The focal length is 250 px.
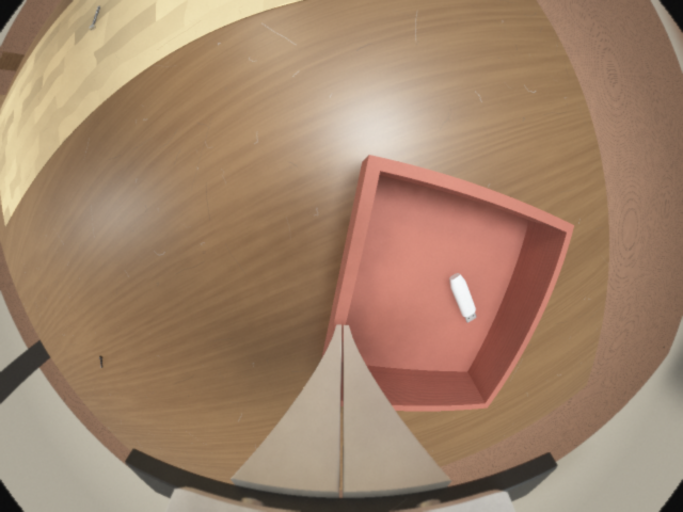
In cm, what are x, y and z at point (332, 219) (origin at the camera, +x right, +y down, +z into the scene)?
(-0.5, -2.1, 14.3)

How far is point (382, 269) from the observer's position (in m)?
0.15

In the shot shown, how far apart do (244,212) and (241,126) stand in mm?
52

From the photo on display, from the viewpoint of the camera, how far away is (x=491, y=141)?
0.13 m

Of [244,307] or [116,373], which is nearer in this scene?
[244,307]

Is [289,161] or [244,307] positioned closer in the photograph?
[289,161]

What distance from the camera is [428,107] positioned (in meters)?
0.12

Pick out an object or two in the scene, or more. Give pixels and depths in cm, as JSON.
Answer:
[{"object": "plug", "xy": [462, 297], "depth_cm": 14.6}, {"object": "tray", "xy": [417, 292], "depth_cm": 15.3}]

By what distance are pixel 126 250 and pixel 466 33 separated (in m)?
0.29

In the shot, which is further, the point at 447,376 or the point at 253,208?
the point at 447,376

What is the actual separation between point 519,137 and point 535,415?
1.060 ft

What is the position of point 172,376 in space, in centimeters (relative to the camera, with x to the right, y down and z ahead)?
(-16.2, 11.5, 18.6)

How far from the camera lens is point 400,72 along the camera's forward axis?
117 mm

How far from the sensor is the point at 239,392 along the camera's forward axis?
187mm

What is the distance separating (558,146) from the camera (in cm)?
12.4

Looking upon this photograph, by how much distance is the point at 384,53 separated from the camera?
113mm

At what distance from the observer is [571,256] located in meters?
0.15

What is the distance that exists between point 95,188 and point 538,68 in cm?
35.5
